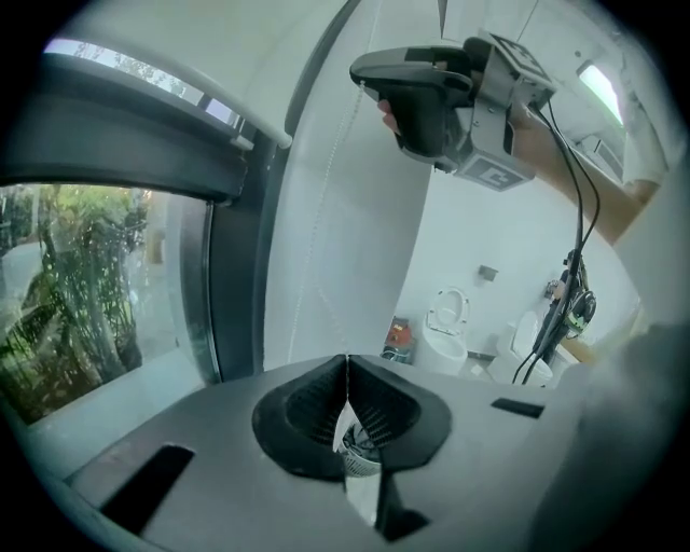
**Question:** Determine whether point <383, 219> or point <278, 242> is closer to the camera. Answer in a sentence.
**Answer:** The nearer one is point <383, 219>.

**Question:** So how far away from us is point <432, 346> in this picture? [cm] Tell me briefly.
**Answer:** Depth: 118.9 cm.

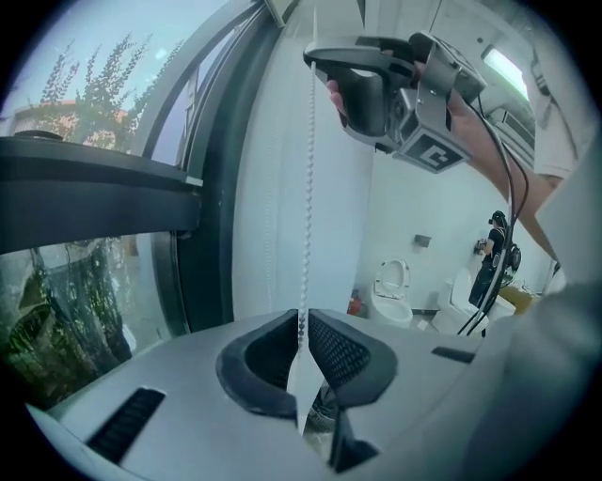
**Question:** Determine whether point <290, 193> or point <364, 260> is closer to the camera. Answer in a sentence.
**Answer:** The nearer one is point <290, 193>.

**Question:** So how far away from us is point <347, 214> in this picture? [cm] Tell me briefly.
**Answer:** Depth: 20.5 cm.

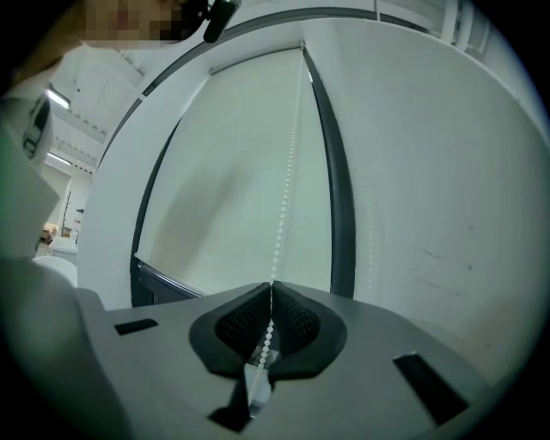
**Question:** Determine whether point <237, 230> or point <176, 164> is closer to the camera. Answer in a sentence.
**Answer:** The nearer one is point <237, 230>.

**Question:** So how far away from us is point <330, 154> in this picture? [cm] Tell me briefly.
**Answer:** Depth: 26.2 cm.

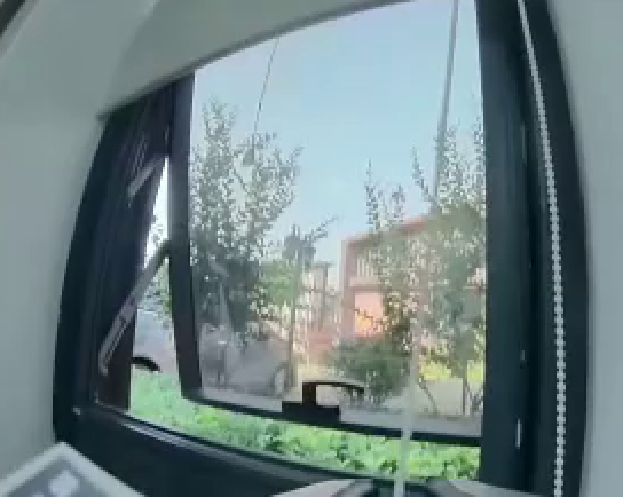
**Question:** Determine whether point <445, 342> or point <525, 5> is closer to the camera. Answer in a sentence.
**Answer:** The nearer one is point <525, 5>.

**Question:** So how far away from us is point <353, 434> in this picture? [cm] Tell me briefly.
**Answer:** Depth: 54.3 cm.

